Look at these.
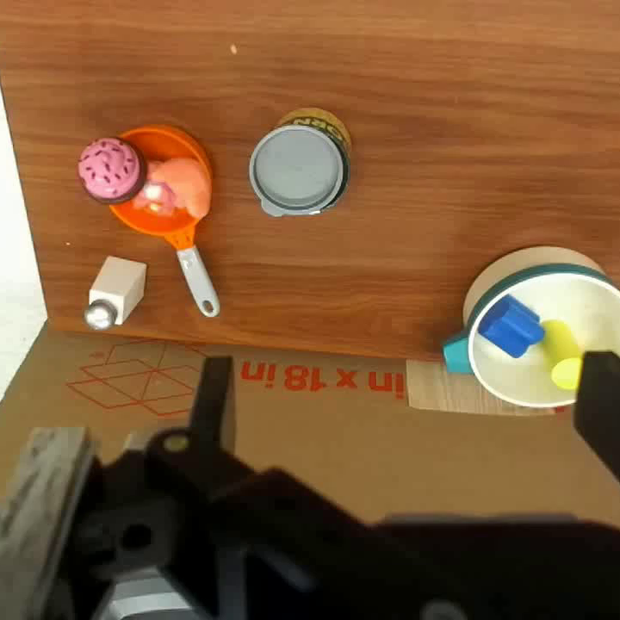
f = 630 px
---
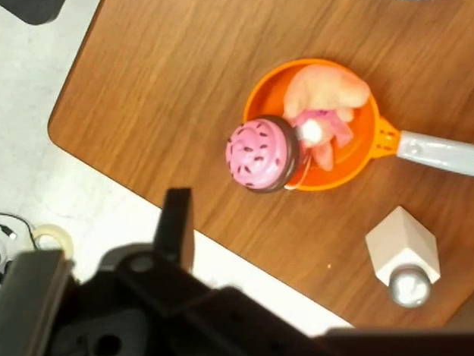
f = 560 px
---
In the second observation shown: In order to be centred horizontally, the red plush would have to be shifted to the left.
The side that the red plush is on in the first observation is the left.
